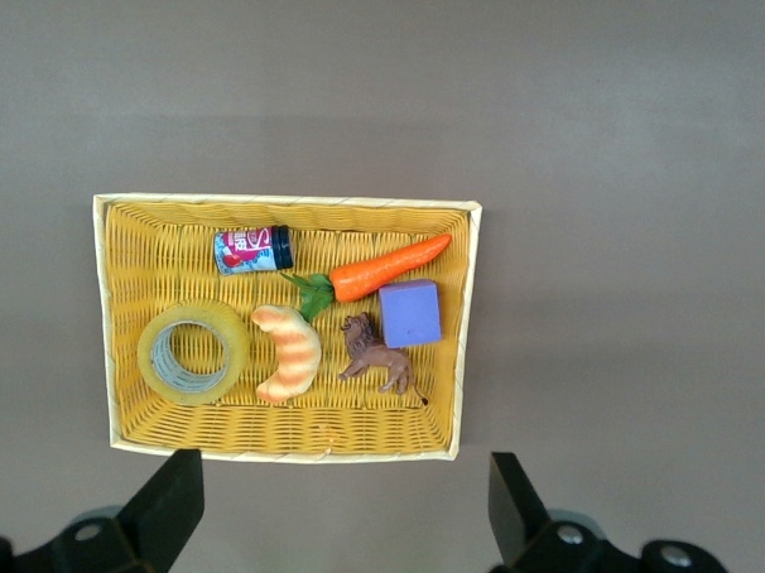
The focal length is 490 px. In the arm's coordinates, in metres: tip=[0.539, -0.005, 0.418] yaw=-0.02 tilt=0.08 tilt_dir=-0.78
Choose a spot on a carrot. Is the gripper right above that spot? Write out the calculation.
Carrot: pixel (352, 280)
Going straight down, the gripper lands at: (350, 284)
Error right in the picture ≈ 0.003 m
Error up in the picture ≈ 0.004 m
Picture right, in the arm's axes = (cos(yaw), sin(yaw)) = (cos(-0.02), sin(-0.02)) = (1.000, -0.020)
Picture up, in the arm's axes = (-sin(yaw), cos(yaw)) = (0.020, 1.000)
Move = error right · picture right + error up · picture up = 0.003 · (1.000, -0.020) + 0.004 · (0.020, 1.000) = (0.003, 0.004) m
New position = tip + move = (0.539, -0.005) + (0.003, 0.004) = (0.542, -0.001) m
Length of the move = √(0.003² + 0.004²) = 0.005 m
Lined up (within 0.02 m)? 0.005 < 0.02, so yes
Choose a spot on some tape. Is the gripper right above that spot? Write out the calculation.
Tape: pixel (187, 388)
Going straight down, the gripper lands at: (350, 284)
Error right in the picture ≈ -0.184 m
Error up in the picture ≈ -0.113 m
Picture right, in the arm's axes = (cos(yaw), sin(yaw)) = (cos(-0.02), sin(-0.02)) = (1.000, -0.020)
Picture up, in the arm's axes = (-sin(yaw), cos(yaw)) = (0.020, 1.000)
Move = error right · picture right + error up · picture up = -0.184 · (1.000, -0.020) + (-0.113) · (0.020, 1.000) = (-0.186, -0.109) m
New position = tip + move = (0.539, -0.005) + (-0.186, -0.109) = (0.353, -0.114) m
Length of the move = √((-0.186)² + (-0.109)²) = 0.216 m
Lined up (within 0.02 m)? 0.216 ≥ 0.02, so no
